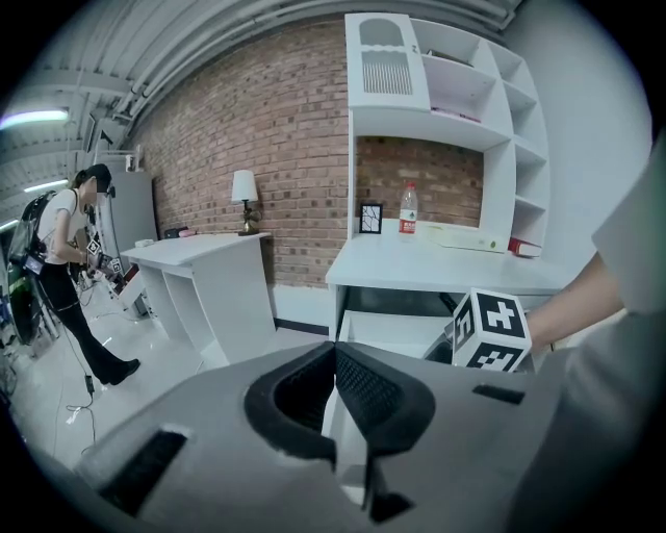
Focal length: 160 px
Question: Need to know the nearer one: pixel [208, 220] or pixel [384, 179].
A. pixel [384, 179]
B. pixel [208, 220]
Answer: A

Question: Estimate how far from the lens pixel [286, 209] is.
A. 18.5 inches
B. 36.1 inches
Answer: B

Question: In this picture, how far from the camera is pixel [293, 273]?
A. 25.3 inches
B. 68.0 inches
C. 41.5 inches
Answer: C

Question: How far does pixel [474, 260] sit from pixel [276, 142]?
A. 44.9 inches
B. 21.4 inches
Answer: A

